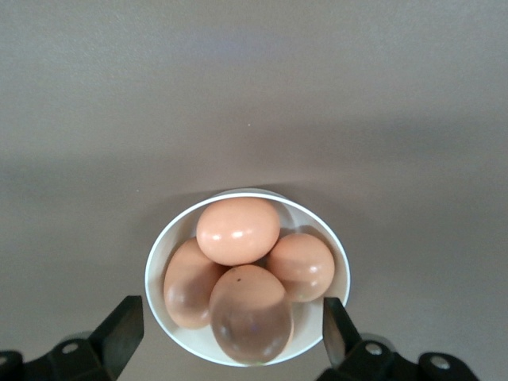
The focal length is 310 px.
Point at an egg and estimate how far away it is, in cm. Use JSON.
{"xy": [239, 228], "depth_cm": 17.2}
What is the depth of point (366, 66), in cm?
18.5
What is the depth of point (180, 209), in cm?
21.3
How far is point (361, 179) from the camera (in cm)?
20.8
